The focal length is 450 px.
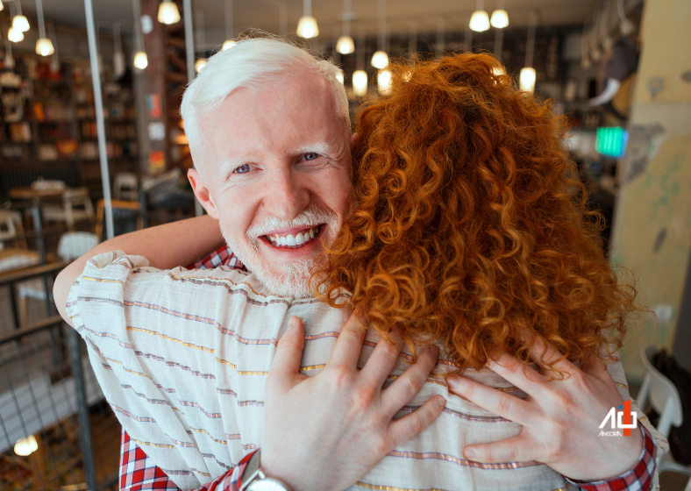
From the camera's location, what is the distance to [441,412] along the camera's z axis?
688 mm

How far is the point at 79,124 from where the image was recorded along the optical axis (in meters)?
9.32

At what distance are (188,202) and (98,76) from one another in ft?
5.20

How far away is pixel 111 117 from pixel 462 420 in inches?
432

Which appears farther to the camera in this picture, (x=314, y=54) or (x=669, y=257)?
(x=669, y=257)

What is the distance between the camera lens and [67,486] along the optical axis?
2.55 m

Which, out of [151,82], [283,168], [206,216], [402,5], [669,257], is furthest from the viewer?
[402,5]

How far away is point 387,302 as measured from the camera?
2.22 ft

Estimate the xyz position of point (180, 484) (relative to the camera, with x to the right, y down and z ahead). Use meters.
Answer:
(-0.32, 0.46, 0.86)

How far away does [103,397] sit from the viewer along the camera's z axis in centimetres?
307

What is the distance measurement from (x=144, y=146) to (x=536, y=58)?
8.73m

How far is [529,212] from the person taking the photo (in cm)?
74

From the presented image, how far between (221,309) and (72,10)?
928cm

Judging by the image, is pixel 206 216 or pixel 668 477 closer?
pixel 206 216

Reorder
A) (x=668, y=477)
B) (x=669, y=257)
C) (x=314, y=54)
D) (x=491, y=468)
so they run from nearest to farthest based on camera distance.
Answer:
1. (x=491, y=468)
2. (x=314, y=54)
3. (x=668, y=477)
4. (x=669, y=257)

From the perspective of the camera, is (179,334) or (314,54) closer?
(179,334)

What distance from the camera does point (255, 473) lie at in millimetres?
646

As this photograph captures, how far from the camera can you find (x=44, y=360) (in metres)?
3.45

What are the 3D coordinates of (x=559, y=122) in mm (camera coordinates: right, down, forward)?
(433, -249, 907)

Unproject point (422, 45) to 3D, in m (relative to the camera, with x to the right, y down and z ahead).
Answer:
(1.61, -4.20, 9.41)

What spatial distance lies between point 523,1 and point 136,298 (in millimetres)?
7783

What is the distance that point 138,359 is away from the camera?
0.81m

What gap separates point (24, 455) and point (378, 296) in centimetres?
285
